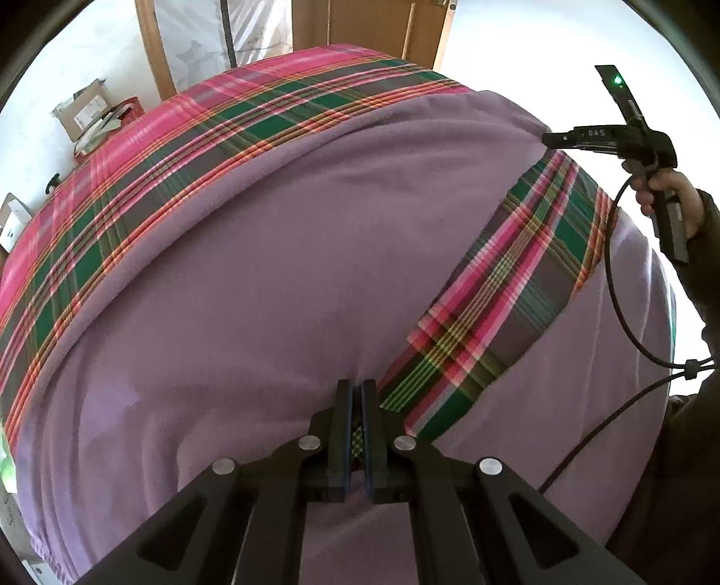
(1) Does the camera see the plaid bedspread @ x=279, y=113 from a shorter distance than the purple cloth @ x=270, y=279?
a) No b) Yes
Solution: a
(2) What's the depth to the spot at pixel x=452, y=244?
a) 104 mm b) 153 mm c) 70 mm
Solution: b
(3) Camera-wise, the spot at pixel x=496, y=370 or the spot at pixel x=346, y=551, which is closer?
a) the spot at pixel x=496, y=370 b) the spot at pixel x=346, y=551
Solution: b
(4) distance from camera to the spot at pixel x=465, y=411?
a) 519 mm b) 121 mm c) 250 mm
Solution: b
